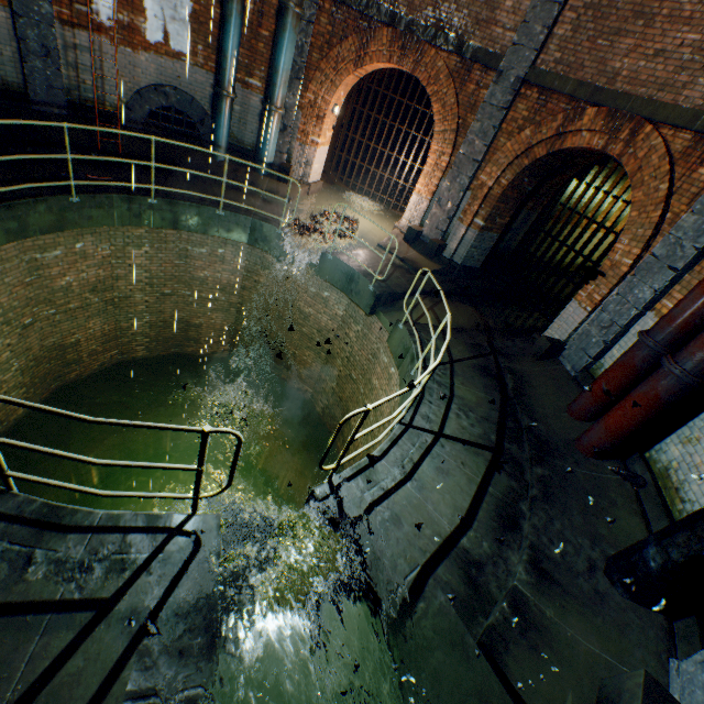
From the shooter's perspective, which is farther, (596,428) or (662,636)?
(596,428)

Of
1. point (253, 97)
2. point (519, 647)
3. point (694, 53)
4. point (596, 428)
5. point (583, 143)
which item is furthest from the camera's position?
point (253, 97)

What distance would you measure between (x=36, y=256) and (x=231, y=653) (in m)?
7.99

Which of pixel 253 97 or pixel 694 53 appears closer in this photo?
pixel 694 53

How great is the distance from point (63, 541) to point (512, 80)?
11159 millimetres

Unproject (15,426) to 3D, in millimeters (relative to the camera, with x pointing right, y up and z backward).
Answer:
(-7764, -1716, -8133)

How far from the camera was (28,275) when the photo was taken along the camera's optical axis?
7.00m

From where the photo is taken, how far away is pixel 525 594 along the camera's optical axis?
361 cm

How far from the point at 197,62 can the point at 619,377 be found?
39.3 ft

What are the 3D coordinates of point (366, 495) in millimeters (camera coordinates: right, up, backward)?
(168, -1623, -3980)

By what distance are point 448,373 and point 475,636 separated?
3939mm

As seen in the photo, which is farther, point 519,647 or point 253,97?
point 253,97

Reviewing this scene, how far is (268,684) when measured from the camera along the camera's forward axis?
106 inches

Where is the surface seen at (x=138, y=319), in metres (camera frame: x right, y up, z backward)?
(-5.92, 0.90, -9.73)

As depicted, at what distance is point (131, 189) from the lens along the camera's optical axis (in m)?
7.64

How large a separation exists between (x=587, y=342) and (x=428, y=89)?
762 centimetres

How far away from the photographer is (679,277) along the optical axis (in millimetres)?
5715

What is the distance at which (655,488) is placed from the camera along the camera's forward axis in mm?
4742

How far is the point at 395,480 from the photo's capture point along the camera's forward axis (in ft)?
14.0

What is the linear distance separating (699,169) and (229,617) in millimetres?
9054

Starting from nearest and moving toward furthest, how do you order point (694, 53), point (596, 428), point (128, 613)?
1. point (128, 613)
2. point (596, 428)
3. point (694, 53)

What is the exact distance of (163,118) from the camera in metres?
9.60

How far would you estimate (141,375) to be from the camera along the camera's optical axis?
1107 cm
